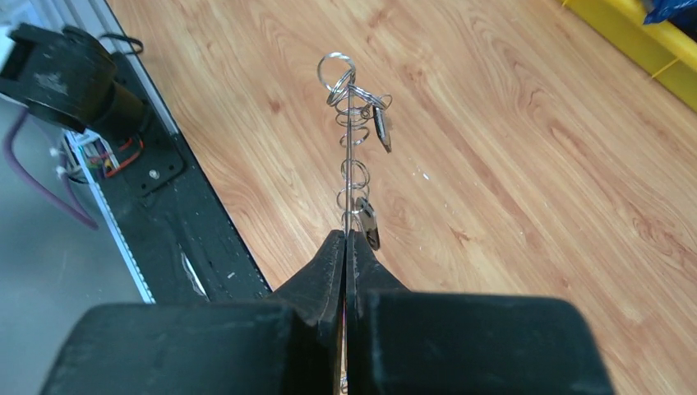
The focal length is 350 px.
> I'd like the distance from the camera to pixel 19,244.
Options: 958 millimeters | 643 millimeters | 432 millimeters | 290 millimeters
432 millimeters
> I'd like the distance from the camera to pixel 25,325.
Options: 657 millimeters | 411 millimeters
411 millimeters
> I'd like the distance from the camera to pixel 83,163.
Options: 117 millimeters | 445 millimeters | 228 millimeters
445 millimeters
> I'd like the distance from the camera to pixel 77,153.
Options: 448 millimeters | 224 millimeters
448 millimeters
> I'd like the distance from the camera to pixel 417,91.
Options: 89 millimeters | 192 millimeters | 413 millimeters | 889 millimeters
413 millimeters
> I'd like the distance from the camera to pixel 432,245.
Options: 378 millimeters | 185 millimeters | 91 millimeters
378 millimeters
